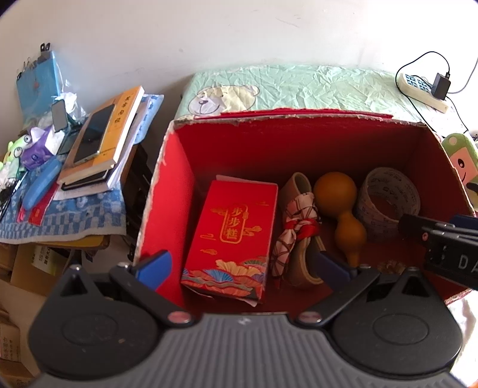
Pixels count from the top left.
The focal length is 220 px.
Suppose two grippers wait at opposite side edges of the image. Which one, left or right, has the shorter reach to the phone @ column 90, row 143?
left
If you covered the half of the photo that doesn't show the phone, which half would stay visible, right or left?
left
